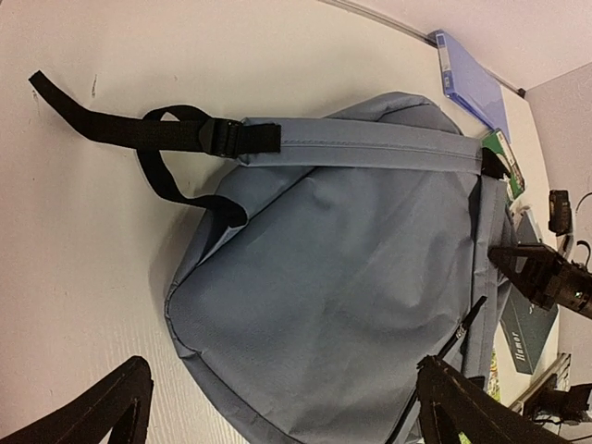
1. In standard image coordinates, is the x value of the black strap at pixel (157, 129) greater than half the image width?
no
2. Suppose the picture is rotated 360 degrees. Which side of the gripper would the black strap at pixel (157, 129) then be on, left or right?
left
